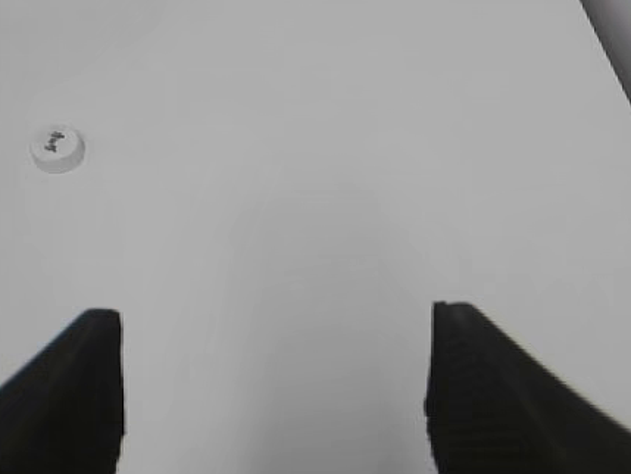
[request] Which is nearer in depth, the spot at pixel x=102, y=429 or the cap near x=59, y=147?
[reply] spot at pixel x=102, y=429
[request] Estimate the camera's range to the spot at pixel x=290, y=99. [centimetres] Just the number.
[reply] 48.9
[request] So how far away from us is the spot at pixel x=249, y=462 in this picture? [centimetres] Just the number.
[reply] 35.7
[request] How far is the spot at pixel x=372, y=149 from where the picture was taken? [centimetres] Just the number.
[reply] 46.9
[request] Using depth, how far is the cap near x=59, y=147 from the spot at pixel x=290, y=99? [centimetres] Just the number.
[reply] 15.4
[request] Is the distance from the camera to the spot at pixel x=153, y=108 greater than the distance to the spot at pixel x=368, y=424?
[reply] Yep.
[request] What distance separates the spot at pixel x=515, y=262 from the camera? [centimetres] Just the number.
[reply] 42.8
